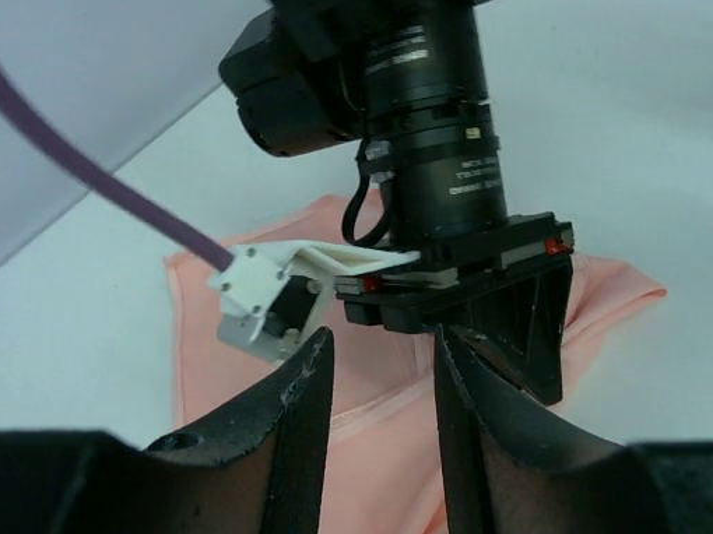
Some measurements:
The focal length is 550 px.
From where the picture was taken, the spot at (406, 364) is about 34 centimetres away.
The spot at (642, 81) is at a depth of 41 centimetres.
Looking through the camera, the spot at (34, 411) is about 41 centimetres away.
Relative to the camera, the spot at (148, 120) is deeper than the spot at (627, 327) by 25 centimetres.
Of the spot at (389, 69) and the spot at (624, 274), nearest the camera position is the spot at (389, 69).
